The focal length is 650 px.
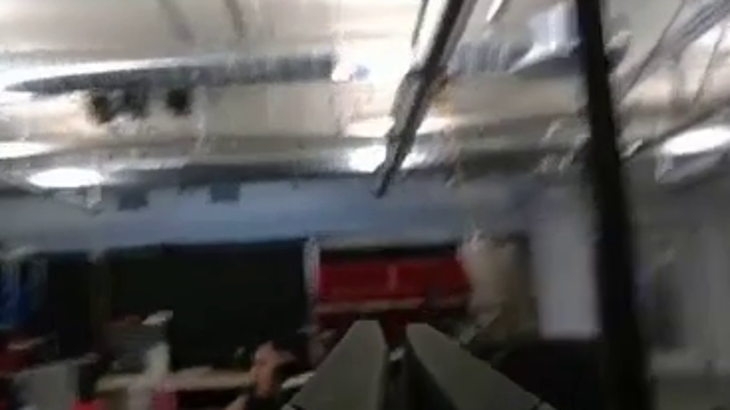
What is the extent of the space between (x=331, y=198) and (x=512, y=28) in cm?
203.2

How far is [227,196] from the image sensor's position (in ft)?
17.333

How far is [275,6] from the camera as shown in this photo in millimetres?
3680

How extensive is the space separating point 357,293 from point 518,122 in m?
1.947

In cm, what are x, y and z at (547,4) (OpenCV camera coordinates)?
(102.8, -112.4, 376.1)

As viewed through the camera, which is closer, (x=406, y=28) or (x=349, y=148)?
(x=406, y=28)

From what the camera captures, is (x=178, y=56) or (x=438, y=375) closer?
(x=438, y=375)

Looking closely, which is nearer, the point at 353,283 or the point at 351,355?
the point at 351,355

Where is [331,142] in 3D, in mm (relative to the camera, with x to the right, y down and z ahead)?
(-279, -497, 5223)

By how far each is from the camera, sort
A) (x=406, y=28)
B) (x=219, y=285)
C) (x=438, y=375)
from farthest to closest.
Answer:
(x=219, y=285) > (x=406, y=28) > (x=438, y=375)

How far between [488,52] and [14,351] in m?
3.753

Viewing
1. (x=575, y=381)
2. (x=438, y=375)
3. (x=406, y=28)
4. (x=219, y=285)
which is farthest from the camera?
(x=219, y=285)

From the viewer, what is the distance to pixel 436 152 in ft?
17.187

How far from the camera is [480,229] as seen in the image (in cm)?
522.7

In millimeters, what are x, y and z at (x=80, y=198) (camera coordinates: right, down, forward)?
(-2333, -56, 5184)

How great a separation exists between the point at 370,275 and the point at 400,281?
0.217 m

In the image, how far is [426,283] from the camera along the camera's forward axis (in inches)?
181.81

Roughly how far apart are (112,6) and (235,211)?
201.5 cm

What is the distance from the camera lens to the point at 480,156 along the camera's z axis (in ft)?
17.382

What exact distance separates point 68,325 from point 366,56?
2.882 m

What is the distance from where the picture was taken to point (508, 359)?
7.199 ft

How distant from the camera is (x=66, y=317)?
461.7 centimetres

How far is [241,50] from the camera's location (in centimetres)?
407.3
